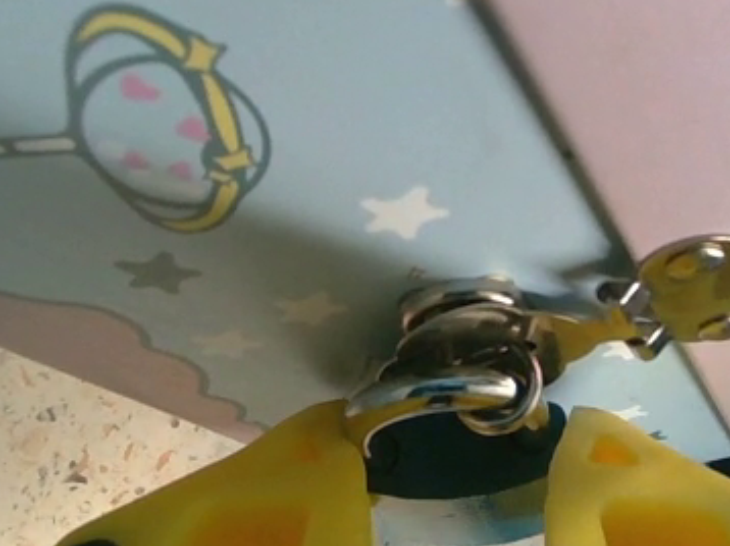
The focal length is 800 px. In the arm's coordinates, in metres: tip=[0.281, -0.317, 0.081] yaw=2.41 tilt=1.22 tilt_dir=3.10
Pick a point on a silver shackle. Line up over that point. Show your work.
Silver shackle: at (451, 377)
Spot straight below the gripper: (58, 417)
Offset right in the picture ≈ -0.019 m, after correcting for the viewing angle (in raw pixels, the point is right of the landing spot)
Offset up in the picture ≈ 0.011 m
Picture right, in the arm's axes = (cos(yaw), sin(yaw)) = (cos(2.41), sin(2.41)) = (-0.744, 0.668)
Picture up, in the arm's axes = (-sin(yaw), cos(yaw)) = (-0.668, -0.744)
Move = offset right * picture right + offset up * picture up = -0.019 * (-0.744, 0.668) + 0.011 * (-0.668, -0.744) = (0.007, -0.021) m
Target = tip + move = (0.281, -0.317) + (0.007, -0.021) = (0.288, -0.338) m
Distance to move = sqrt(0.007^2 + (-0.021)^2) = 0.022 m
Lined up to begin with (within 0.02 m)? 0.022 >= 0.02, so no
